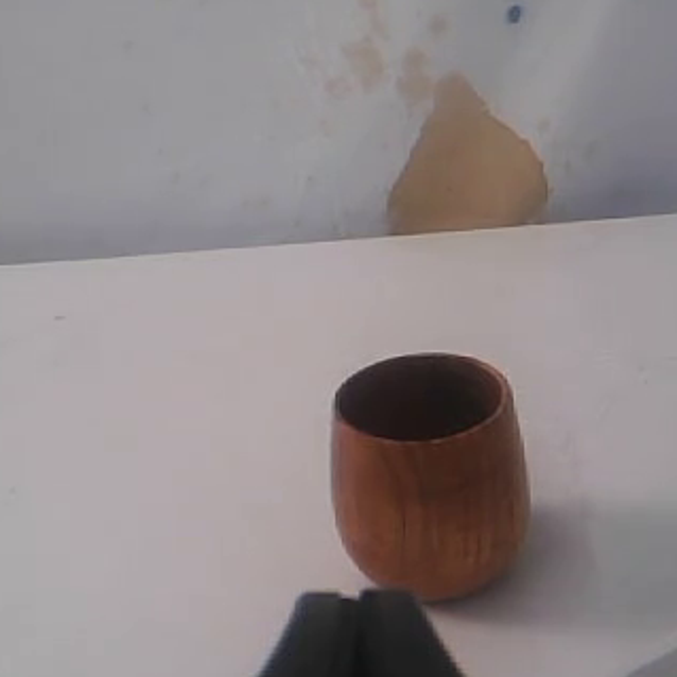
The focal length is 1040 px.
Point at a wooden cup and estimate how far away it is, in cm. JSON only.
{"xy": [429, 470], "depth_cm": 35.9}
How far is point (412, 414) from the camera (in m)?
0.413
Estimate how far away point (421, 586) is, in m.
0.381
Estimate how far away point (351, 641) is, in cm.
10.1
